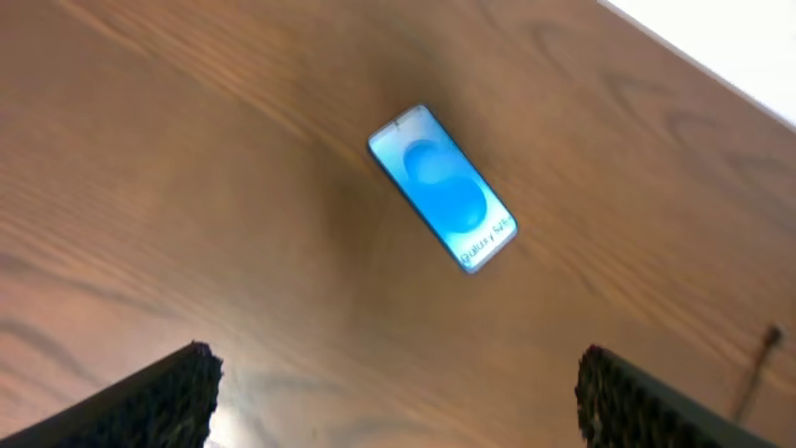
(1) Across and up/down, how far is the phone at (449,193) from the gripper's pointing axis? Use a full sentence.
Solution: The alignment correction needed for the phone at (449,193) in the tool frame is 4.6 cm to the right and 7.2 cm down.
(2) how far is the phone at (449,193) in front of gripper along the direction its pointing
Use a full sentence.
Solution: The approach depth from the fingertips to the phone at (449,193) is about 29.1 cm.
